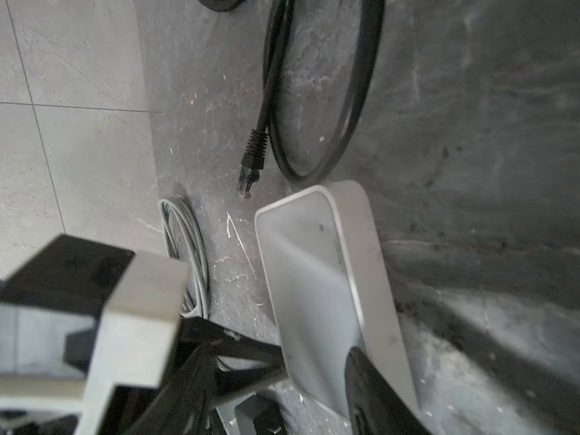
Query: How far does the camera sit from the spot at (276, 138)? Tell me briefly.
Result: Roughly 15.1 cm.
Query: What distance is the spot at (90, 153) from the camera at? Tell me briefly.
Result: 48.5 cm or so.
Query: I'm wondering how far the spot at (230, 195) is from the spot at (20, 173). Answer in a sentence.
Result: That's roughly 49.2 cm.
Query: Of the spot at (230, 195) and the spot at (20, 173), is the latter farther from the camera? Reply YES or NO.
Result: YES
